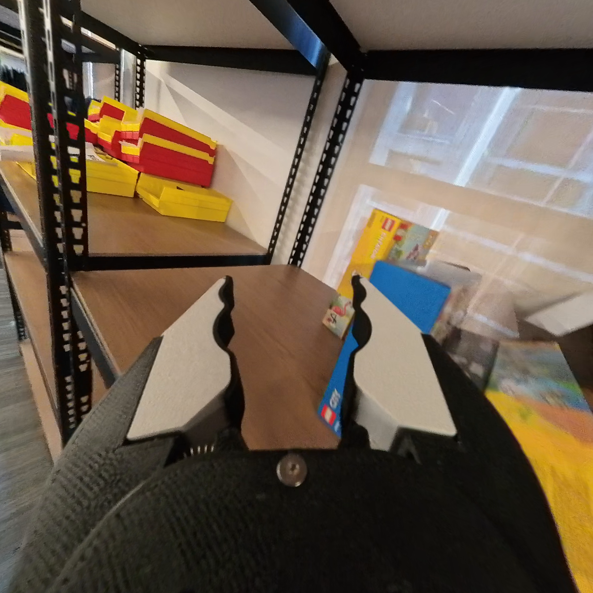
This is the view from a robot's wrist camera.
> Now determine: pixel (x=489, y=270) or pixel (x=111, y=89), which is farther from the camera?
pixel (x=111, y=89)
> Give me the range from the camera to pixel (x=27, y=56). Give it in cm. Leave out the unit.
34.7
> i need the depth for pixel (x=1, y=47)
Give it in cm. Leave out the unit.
269.5
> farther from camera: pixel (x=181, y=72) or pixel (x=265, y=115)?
pixel (x=181, y=72)
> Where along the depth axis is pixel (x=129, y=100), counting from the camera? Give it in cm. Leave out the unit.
158.0
